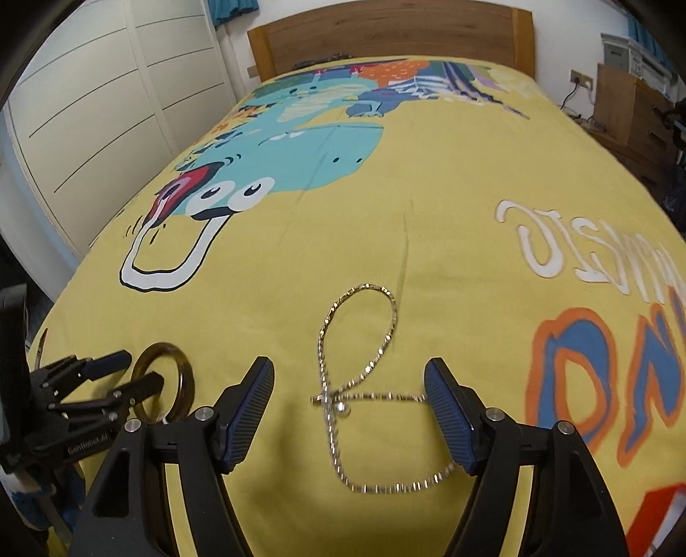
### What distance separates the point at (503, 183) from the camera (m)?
0.247 m.

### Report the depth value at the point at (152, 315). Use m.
0.213 m.

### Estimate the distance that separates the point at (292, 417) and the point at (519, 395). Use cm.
12.9 cm.

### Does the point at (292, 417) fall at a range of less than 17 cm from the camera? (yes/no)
Yes.

